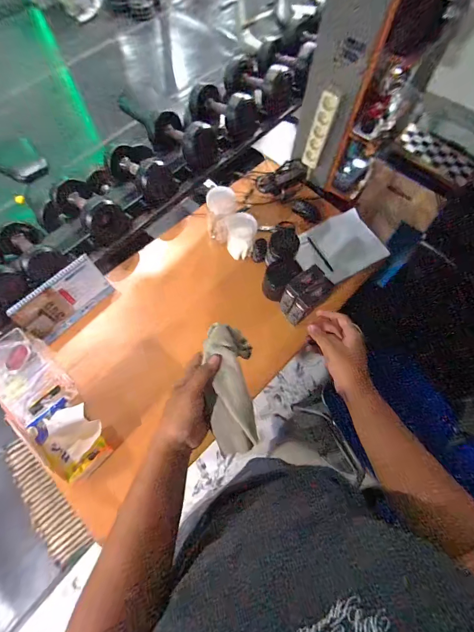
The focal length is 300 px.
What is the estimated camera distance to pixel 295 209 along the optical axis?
1.18m

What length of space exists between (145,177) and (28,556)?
191.7cm

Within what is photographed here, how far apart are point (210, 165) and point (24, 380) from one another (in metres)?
0.96

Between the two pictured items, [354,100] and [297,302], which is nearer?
[297,302]

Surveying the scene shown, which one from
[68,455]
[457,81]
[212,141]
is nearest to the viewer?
[68,455]

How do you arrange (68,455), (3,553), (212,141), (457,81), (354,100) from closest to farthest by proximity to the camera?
(68,455) < (354,100) < (212,141) < (457,81) < (3,553)

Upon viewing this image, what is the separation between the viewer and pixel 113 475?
2.519 ft

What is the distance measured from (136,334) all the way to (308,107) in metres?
0.98

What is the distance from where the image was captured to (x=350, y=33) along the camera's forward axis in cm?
82.3

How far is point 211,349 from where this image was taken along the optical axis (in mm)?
442

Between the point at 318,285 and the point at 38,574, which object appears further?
the point at 38,574

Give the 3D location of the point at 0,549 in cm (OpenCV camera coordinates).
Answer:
(-119.9, 118.3, 152.1)

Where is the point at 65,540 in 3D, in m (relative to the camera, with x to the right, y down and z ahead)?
(-0.793, 1.036, 1.385)

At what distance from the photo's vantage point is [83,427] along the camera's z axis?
72.0 cm

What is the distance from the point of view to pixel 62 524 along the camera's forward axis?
55.36 inches

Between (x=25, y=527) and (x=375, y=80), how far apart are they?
244.7cm

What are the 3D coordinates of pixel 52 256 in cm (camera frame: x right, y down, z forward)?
(-54.9, -17.7, 89.2)

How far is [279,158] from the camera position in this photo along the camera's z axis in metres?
2.30

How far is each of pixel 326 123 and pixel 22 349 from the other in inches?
45.87

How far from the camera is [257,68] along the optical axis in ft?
4.74

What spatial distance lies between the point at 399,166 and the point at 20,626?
11.448 feet

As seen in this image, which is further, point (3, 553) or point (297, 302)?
point (3, 553)

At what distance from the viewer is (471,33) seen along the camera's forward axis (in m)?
1.17
